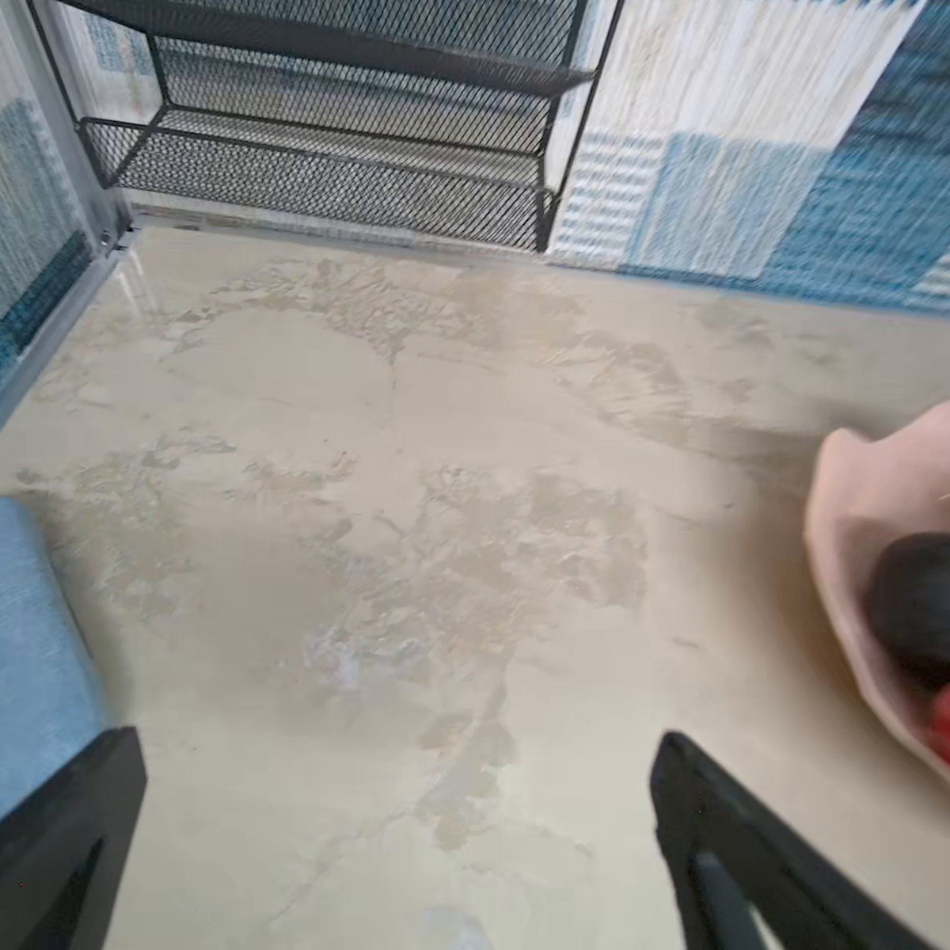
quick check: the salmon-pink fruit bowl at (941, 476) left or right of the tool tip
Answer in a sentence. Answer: Relative to the gripper, the salmon-pink fruit bowl is on the right.
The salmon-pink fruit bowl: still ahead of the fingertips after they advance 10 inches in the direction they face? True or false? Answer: False.
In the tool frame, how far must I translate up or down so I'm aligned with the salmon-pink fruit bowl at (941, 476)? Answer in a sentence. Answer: The TCP, moving up or down in the tool frame to center on the salmon-pink fruit bowl at (941, 476), needs to go 2.6 inches down.
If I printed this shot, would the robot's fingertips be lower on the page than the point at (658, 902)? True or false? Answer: False.
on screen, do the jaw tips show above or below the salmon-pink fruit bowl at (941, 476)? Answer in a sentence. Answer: The jaw tips appear below the salmon-pink fruit bowl at (941, 476) in the image.
